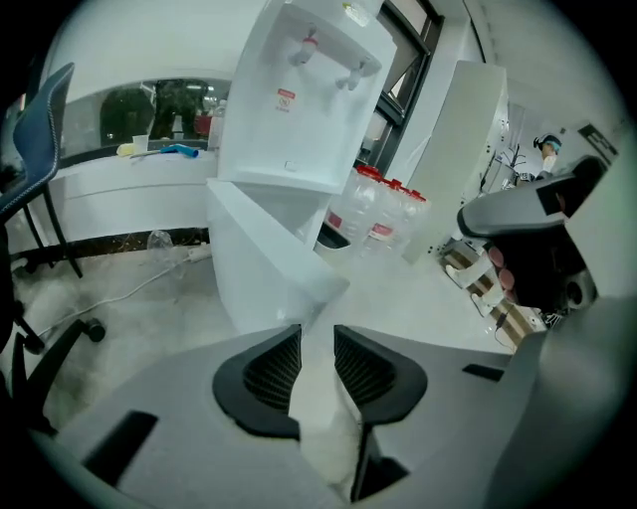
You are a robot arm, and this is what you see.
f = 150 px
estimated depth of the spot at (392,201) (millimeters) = 762
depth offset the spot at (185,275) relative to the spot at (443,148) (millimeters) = -347
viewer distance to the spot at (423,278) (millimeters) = 1028
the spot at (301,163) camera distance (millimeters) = 303
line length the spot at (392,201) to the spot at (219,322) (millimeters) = 946
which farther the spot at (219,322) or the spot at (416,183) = spot at (416,183)
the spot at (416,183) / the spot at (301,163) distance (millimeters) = 1139
